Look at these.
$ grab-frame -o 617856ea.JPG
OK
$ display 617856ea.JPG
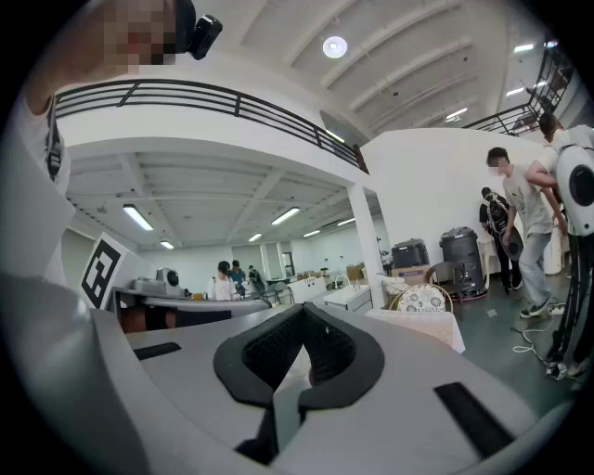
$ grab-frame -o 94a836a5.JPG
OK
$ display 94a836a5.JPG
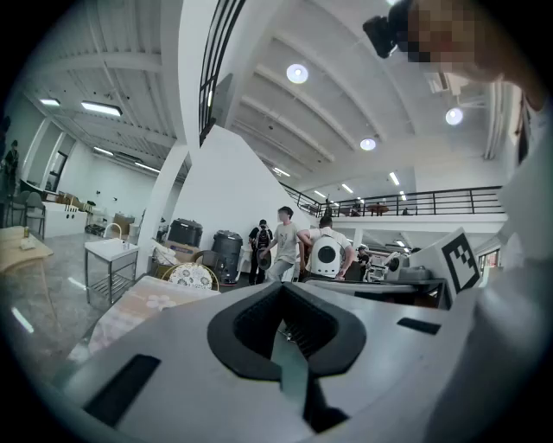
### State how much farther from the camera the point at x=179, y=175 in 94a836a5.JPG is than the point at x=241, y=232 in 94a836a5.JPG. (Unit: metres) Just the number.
0.88

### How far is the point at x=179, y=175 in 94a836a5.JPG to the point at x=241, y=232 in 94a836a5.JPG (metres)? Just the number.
3.55

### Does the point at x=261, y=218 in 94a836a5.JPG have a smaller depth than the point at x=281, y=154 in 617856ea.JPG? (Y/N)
N

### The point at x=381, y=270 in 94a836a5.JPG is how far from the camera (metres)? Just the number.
3.56

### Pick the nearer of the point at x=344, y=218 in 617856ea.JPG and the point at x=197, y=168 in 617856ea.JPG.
point at x=197, y=168 in 617856ea.JPG

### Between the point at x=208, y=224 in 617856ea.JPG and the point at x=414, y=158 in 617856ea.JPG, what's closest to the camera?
point at x=414, y=158 in 617856ea.JPG

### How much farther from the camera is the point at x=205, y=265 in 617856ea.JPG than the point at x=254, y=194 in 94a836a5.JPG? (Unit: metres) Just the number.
1.27

